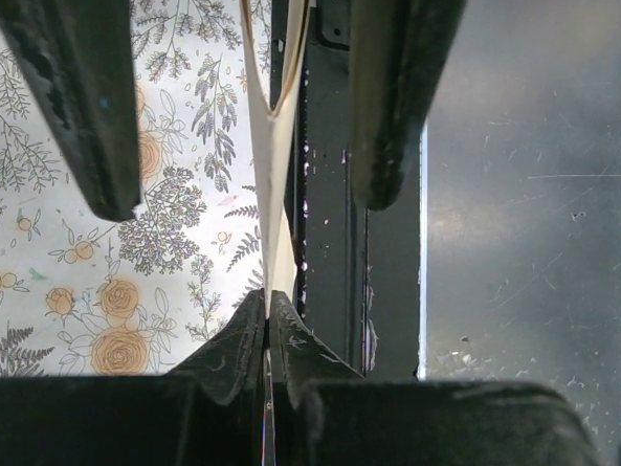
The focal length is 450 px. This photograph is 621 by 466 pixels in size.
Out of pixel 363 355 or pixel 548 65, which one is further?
pixel 548 65

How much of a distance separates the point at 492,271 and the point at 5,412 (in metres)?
0.491

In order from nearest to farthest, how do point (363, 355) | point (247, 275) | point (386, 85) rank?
point (386, 85), point (247, 275), point (363, 355)

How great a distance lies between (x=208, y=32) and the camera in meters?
0.355

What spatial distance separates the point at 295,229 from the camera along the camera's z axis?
0.386 meters

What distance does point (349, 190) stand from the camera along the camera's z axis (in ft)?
1.321

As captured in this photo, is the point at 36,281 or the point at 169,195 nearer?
the point at 36,281

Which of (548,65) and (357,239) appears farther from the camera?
(548,65)

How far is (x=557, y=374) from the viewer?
51.2 centimetres

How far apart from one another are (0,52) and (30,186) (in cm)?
9.2

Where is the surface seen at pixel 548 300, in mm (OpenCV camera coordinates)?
(258, 73, 509)

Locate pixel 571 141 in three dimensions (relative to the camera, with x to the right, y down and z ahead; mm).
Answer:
(294, -103, 535)

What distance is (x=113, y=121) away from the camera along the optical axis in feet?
0.203

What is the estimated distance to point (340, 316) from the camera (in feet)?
1.298

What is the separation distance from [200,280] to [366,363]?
0.166m

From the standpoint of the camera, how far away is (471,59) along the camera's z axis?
47.3cm

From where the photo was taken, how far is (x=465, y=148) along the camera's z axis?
18.28 inches

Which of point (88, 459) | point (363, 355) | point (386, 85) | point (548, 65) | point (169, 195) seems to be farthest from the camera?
point (548, 65)

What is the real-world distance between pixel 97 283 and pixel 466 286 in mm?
340

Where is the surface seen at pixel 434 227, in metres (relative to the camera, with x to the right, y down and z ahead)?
(0.117, -0.005, 0.443)

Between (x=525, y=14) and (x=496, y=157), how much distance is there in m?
0.166

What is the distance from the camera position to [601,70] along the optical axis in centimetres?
56.4

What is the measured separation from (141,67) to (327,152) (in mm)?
164
